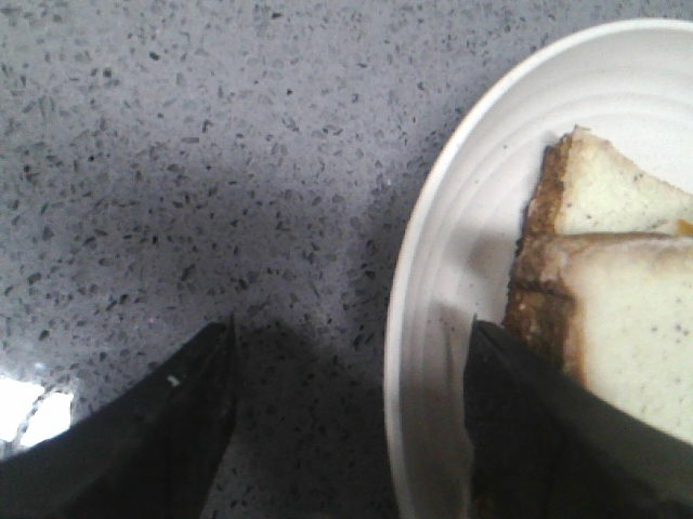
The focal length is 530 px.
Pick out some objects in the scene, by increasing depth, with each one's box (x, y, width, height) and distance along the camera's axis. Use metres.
bread slice: [504, 234, 189, 209], 0.104 m
bread slice: [524, 127, 169, 108], 0.141 m
white bowl: [384, 19, 309, 500], 0.161 m

